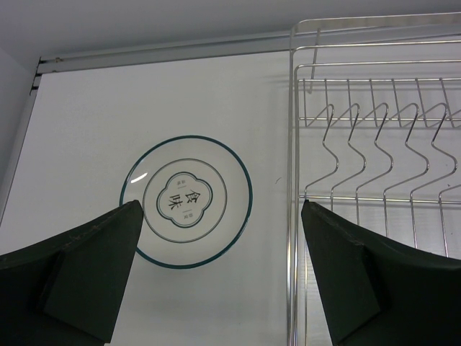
Question: how far do the fingers have to go forward to get to the rack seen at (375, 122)
Answer: 22.3 centimetres

Question: Which direction and how far sideways to align the fingertips with the rack?
Answer: 20.8 centimetres to the right

